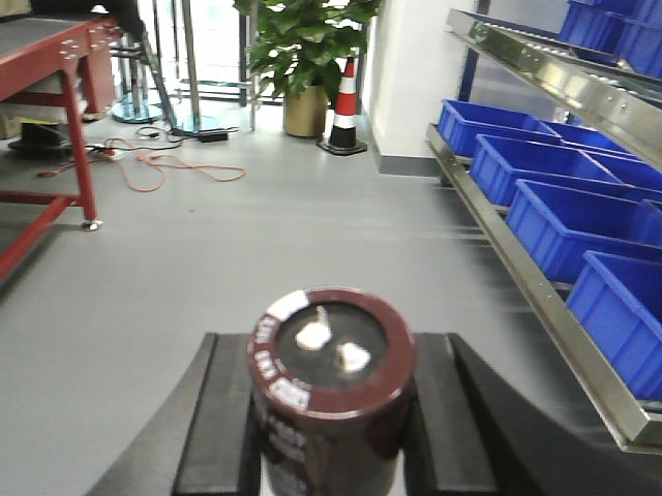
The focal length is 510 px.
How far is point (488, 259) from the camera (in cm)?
217.4
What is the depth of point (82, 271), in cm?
194.0
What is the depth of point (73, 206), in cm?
214.4
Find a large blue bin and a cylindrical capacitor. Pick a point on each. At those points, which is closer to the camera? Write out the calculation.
Large blue bin: at (543, 231), depth ≈ 146.0 cm
Cylindrical capacitor: at (332, 351), depth ≈ 9.9 cm
Comparison: 9.9 < 146.0
Closer: cylindrical capacitor
